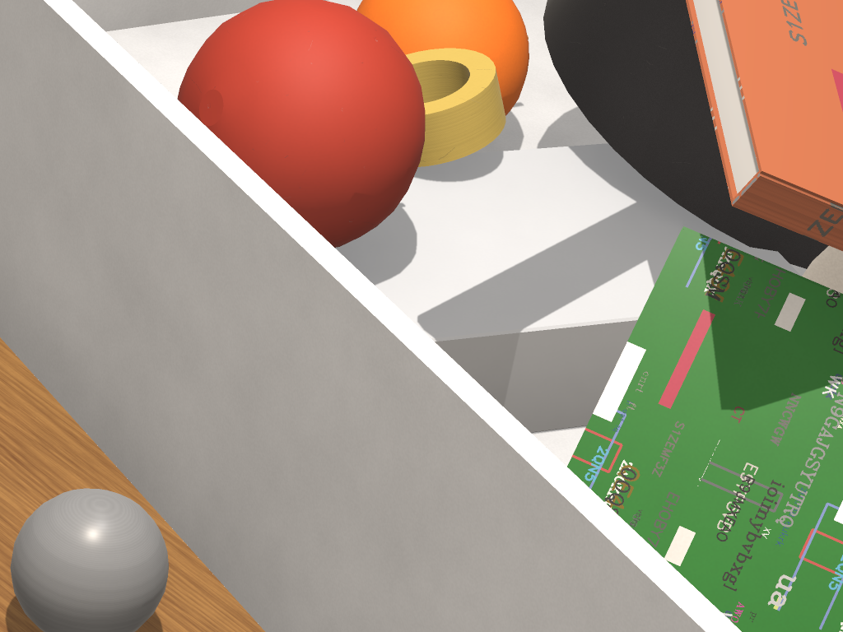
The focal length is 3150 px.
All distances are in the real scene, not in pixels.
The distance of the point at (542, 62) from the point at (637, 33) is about 19.0 cm.
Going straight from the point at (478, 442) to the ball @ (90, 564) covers 12.2 cm.
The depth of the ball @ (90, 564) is 86.1 cm.
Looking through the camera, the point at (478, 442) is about 80.9 cm away.
